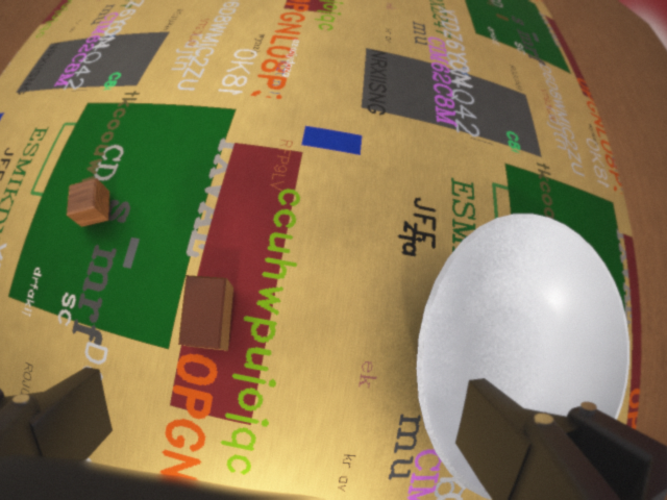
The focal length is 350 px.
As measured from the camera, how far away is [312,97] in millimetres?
253

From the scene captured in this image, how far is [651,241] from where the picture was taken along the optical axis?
129.3cm

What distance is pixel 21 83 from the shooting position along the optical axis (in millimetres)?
232

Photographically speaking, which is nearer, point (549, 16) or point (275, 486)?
point (275, 486)

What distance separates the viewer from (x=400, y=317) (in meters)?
0.21

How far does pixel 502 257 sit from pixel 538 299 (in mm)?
48

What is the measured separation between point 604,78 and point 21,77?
9.497 feet

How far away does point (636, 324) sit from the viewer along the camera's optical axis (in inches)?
9.08

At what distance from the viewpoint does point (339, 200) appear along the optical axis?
22.6 centimetres

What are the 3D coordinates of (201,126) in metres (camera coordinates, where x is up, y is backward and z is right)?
(0.093, -0.233, -0.097)

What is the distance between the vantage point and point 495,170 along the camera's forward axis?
254mm

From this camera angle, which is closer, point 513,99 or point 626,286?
point 626,286

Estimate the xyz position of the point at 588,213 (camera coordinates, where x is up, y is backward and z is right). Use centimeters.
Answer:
(3.3, -25.8, 23.6)

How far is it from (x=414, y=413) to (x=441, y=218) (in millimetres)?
130

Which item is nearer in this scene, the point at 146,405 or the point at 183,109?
the point at 146,405

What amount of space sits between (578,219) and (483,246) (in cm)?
14.7

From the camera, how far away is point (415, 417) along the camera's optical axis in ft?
0.62

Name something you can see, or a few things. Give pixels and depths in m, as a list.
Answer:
- cube (88, 202): 0.180 m
- bowl (520, 329): 0.210 m
- block (206, 313): 0.167 m
